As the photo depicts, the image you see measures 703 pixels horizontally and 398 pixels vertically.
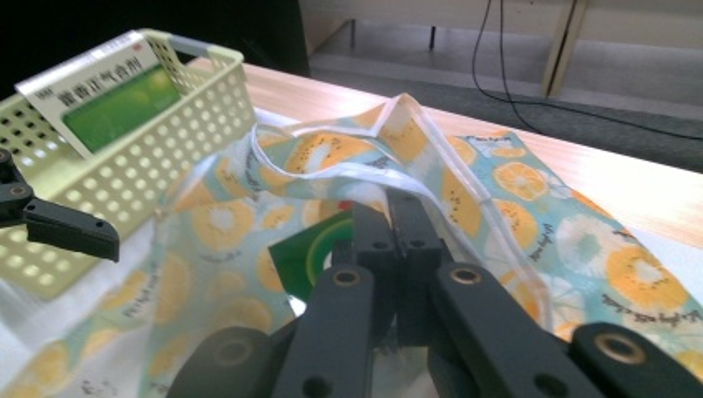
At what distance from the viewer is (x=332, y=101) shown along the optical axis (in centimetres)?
46.7

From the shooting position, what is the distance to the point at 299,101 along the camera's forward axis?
477 mm

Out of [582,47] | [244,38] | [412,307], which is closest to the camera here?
[412,307]

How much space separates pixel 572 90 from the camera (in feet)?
4.57

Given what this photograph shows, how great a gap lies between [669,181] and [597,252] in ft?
0.44

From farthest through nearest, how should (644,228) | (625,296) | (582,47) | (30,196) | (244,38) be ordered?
(582,47) → (244,38) → (644,228) → (625,296) → (30,196)

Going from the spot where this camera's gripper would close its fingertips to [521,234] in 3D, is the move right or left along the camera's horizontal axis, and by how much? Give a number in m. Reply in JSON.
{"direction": "right", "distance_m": 0.122}

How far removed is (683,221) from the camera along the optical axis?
28.7cm

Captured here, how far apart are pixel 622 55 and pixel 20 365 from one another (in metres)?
1.97

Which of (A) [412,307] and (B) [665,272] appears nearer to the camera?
(A) [412,307]

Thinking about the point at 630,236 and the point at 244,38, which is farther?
the point at 244,38

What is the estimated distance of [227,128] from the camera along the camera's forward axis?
1.290 ft

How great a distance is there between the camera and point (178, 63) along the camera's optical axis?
0.46m

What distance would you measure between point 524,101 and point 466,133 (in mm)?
1182

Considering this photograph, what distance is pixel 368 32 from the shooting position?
195.0 cm

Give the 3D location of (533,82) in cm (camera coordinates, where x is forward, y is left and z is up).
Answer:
(145.8, -74.6, 48.0)

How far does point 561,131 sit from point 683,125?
1.238 ft

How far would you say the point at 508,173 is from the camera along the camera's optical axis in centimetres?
32.2

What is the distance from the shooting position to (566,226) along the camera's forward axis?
0.887 ft

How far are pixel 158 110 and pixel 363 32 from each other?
172.1cm

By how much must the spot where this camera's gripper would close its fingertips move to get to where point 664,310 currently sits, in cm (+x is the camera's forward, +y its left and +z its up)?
(11.0, -18.7, -6.1)

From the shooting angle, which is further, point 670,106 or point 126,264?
point 670,106

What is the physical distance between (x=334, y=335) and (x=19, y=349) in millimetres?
360

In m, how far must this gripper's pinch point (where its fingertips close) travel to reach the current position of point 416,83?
1.59

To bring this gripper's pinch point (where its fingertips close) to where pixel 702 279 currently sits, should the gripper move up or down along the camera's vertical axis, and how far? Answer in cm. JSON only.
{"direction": "down", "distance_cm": 4.5}

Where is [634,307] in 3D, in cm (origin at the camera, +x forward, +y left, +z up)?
(22.8, -18.1, -6.9)

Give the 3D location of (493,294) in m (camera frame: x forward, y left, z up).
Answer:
(0.065, -0.026, -0.017)
